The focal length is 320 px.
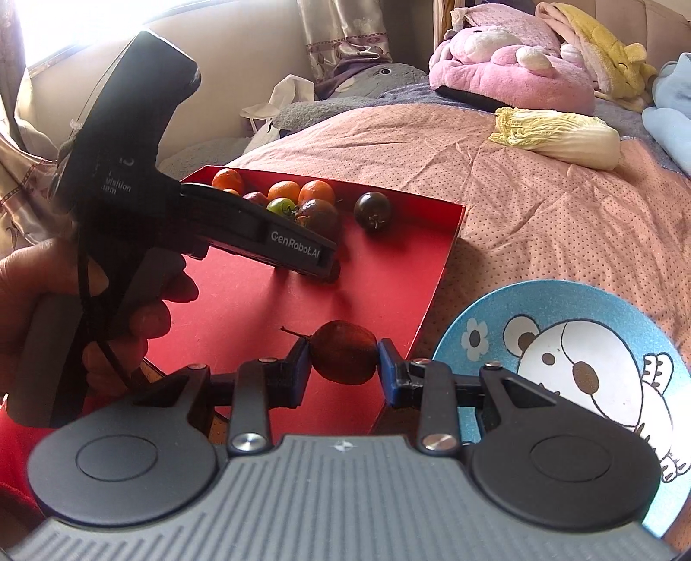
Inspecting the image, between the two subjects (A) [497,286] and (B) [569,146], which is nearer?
(A) [497,286]

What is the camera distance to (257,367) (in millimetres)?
90

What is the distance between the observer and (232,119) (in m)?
1.27

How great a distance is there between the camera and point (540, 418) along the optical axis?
5.7 cm

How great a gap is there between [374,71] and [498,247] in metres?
1.27

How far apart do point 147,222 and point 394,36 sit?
200.0 centimetres

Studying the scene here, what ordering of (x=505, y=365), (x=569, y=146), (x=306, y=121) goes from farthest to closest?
1. (x=306, y=121)
2. (x=569, y=146)
3. (x=505, y=365)

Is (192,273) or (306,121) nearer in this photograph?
(192,273)

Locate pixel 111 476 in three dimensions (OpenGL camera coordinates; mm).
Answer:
(-42, -37, -37)

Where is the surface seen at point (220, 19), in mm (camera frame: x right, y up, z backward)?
(-535, 1079, -997)

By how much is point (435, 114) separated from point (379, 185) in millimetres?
259

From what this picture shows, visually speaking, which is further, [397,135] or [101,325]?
[397,135]

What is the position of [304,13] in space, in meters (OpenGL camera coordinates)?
(-0.201, 1.257, -1.197)

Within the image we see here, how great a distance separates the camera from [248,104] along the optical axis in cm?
129.4

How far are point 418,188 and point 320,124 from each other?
0.29m

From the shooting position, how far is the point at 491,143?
1.356 ft

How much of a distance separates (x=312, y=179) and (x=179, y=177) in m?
0.84

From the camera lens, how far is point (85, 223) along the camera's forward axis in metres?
0.09

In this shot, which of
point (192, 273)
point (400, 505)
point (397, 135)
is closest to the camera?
point (400, 505)

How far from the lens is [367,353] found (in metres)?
0.13

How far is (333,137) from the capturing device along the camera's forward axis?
0.48 meters

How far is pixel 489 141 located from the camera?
42.6 centimetres

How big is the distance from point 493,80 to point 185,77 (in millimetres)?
569
